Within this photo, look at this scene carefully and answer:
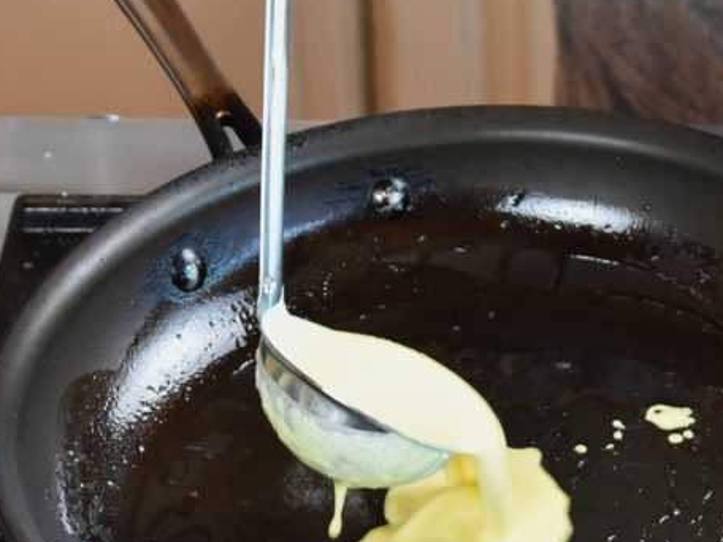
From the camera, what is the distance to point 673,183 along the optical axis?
85 cm

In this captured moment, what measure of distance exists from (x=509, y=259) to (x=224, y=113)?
0.12 meters

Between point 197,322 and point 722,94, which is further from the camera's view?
point 722,94

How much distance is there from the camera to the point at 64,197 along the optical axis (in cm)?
91

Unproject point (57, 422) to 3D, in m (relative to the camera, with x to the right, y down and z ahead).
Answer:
(-0.10, 0.05, 0.79)

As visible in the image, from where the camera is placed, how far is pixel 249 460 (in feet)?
2.61

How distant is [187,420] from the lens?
2.68 feet

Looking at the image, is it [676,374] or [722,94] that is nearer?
[676,374]

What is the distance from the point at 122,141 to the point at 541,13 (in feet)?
3.05

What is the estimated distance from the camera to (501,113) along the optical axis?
34.3 inches

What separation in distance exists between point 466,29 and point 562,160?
3.26 feet

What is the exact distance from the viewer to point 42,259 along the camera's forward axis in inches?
35.0

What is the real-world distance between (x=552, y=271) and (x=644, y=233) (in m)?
0.04

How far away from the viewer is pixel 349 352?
0.80m

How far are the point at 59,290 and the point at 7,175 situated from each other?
0.57 ft

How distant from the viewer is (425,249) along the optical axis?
868 mm

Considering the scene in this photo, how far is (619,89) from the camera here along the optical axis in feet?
3.93

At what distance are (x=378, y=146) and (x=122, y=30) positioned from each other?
1032 mm

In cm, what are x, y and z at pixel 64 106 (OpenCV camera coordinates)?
(-25, -14, 191)

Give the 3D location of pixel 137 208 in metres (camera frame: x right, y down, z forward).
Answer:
(-0.08, -0.02, 0.83)
